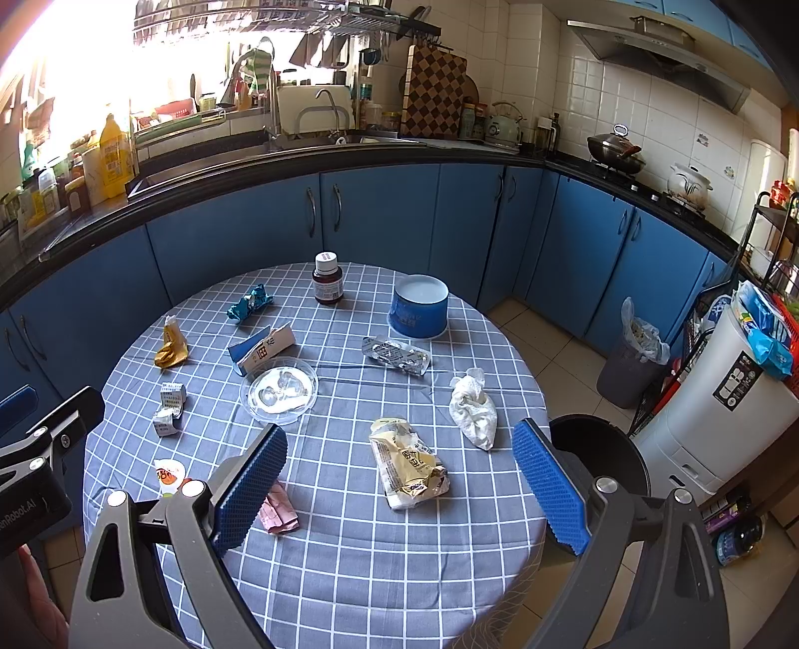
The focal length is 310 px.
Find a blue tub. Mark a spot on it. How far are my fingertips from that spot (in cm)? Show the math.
Where the fingertips would meet: at (401, 424), depth ≈ 12.9 cm
Blue tub: at (420, 305), depth ≈ 37.4 cm
Ahead = object depth − fingertip depth = 37.4 − 12.9 = 24.5 cm
Right of the fingertips ≈ 2.5 cm
Down from the fingertips ≈ -7.8 cm
Total distance = √(ahead² + right² + down²) = √(24.5² + 2.5² + (-7.8)²) = 25.8 cm
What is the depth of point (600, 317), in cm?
122.7
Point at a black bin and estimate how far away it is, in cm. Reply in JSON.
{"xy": [604, 460], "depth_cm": 39.5}
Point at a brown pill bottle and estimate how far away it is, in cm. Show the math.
Pixel: (327, 280)
Opposite edges: (327, 251), (327, 304)
Size in the image = 304 − 251 = 53 px
Actual size ≈ 7.7 cm
Depth = focal length × actual size ÷ size in the image = 310 × 7.7 ÷ 53 = 45.0 cm
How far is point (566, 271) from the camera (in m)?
1.284
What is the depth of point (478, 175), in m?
0.895
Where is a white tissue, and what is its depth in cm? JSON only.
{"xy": [472, 410], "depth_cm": 29.3}
